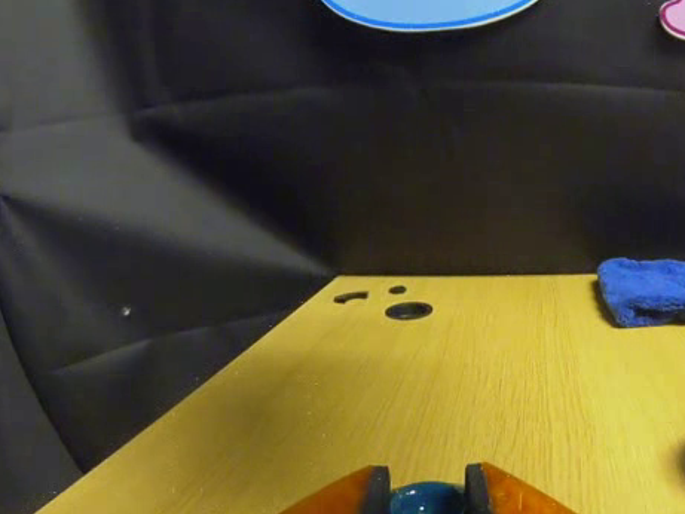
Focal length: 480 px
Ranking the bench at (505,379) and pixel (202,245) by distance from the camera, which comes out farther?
pixel (202,245)
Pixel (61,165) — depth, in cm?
about 58.6 centimeters
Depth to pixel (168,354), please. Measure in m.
about 0.709 meters
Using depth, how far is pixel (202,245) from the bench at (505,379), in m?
about 0.484 meters
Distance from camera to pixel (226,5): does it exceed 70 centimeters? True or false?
false
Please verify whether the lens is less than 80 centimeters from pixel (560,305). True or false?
true
